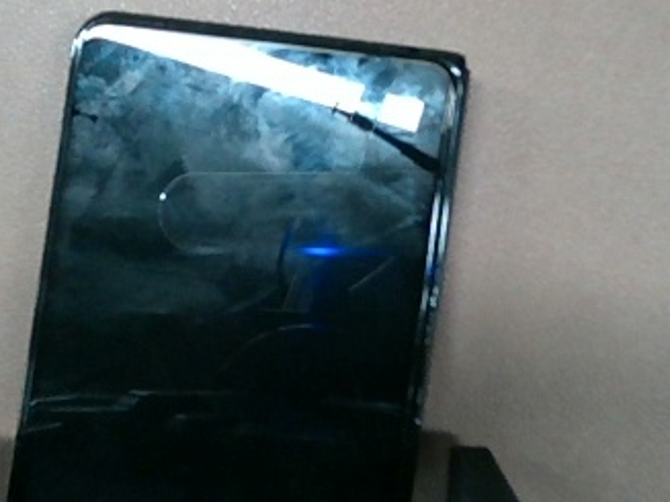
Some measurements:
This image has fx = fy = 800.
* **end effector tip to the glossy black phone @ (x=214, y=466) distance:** 0.021 m
